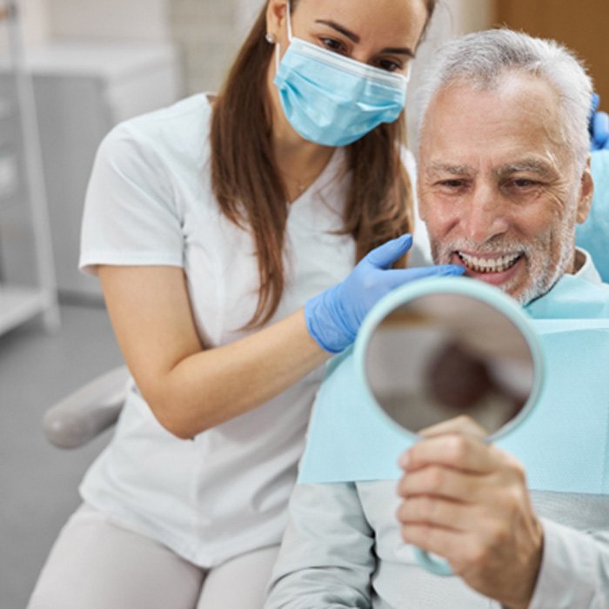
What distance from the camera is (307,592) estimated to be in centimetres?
129

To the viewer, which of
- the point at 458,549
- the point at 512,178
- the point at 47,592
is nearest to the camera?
the point at 458,549

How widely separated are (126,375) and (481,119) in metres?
0.91

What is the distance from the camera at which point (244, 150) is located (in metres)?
1.62

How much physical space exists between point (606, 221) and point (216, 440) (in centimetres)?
73

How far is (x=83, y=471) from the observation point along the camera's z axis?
2.95m

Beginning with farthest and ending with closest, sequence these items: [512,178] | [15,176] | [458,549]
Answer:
[15,176] > [512,178] > [458,549]

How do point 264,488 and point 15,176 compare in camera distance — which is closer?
point 264,488

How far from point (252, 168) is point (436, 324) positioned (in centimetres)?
87

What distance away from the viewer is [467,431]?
0.79 metres

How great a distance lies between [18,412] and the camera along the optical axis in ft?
10.6

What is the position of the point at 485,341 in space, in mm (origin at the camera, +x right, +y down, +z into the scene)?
(144, 30, 798)

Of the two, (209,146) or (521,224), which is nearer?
(521,224)

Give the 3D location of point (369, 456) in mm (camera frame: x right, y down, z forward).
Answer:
(88, 206, 1355)

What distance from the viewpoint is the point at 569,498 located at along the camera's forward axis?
48.4 inches

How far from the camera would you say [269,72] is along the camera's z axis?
5.40 feet

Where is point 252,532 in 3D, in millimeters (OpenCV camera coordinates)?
(-85, 377, 1647)

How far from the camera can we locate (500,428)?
0.80 meters

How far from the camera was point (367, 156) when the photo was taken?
1718 millimetres

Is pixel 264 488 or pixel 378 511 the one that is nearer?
pixel 378 511

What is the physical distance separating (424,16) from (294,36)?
205mm

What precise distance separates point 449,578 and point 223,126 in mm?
804

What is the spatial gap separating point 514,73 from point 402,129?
499mm
